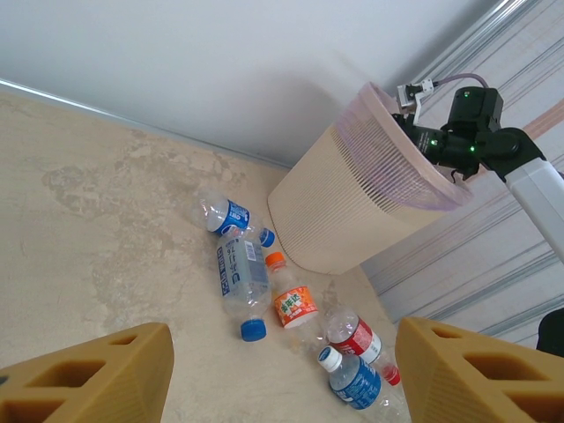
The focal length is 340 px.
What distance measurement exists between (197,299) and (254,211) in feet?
0.839

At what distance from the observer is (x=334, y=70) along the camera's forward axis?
0.797m

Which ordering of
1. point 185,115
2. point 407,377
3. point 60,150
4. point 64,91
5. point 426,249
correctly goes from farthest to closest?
point 426,249
point 185,115
point 64,91
point 60,150
point 407,377

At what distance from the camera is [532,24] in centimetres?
72.0

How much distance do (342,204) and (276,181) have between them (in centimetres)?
27.3

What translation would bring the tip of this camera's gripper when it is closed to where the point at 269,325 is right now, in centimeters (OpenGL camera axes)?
(-1.5, -14.0, -42.0)

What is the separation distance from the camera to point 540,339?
401 mm

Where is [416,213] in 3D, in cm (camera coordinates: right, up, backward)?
(23.2, -0.7, -57.5)

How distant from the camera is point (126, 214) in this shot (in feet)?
1.513

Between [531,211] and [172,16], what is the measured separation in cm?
61.5

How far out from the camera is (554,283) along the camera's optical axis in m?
0.651

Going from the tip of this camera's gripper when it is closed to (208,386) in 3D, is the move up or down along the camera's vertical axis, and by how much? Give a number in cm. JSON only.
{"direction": "down", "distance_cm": 16.8}

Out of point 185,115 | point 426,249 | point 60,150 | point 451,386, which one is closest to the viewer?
point 451,386

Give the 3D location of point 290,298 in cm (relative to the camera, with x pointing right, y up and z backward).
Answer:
(1.8, -13.2, -50.9)

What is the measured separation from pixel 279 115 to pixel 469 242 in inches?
20.72

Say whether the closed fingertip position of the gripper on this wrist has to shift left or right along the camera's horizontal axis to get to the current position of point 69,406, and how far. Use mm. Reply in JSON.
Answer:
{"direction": "left", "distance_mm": 35}

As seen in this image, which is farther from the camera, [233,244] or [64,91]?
[64,91]

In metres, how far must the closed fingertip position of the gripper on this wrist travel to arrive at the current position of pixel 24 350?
0.315

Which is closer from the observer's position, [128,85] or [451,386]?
[451,386]

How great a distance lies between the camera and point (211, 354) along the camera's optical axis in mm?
418

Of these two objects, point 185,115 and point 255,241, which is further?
point 185,115

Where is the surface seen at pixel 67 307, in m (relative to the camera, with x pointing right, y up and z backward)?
(-0.212, -0.098, -0.342)

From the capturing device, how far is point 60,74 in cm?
56.5

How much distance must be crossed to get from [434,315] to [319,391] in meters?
0.414

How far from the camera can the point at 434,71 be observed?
0.820 meters

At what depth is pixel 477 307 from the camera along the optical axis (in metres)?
0.730

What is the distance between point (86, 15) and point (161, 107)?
20.9cm
